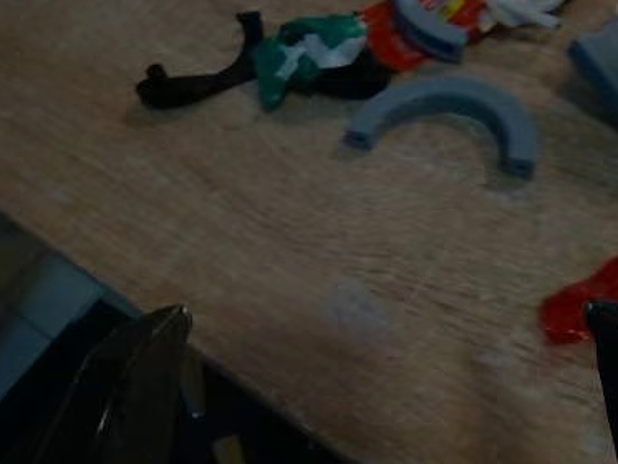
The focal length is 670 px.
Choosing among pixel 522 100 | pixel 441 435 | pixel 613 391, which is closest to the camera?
pixel 613 391

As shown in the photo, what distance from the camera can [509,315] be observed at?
18.9 cm

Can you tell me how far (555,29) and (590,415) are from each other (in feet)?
0.48

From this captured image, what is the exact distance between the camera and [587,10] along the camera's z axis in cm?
25.0

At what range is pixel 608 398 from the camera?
102 millimetres

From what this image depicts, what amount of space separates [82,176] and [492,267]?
0.516 feet

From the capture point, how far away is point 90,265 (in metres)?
0.23

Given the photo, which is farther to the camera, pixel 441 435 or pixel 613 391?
pixel 441 435

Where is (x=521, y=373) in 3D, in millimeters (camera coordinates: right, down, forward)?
(57, 38, 179)

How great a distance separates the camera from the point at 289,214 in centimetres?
22.7

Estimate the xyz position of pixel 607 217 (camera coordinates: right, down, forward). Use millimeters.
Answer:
(89, -4, 198)

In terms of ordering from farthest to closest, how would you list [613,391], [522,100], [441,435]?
1. [522,100]
2. [441,435]
3. [613,391]

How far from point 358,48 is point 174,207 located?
8.6cm

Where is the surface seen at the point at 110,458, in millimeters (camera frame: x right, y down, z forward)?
(-22, 25, 77)

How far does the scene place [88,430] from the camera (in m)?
0.08

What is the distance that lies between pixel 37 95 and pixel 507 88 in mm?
196

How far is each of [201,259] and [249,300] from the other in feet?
0.08

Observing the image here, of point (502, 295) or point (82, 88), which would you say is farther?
point (82, 88)

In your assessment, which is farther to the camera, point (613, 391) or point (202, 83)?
point (202, 83)

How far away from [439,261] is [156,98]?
0.13 meters

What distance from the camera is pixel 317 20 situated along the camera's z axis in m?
0.25

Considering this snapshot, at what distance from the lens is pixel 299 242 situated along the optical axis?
8.66 inches

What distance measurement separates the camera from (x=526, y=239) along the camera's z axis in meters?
0.20
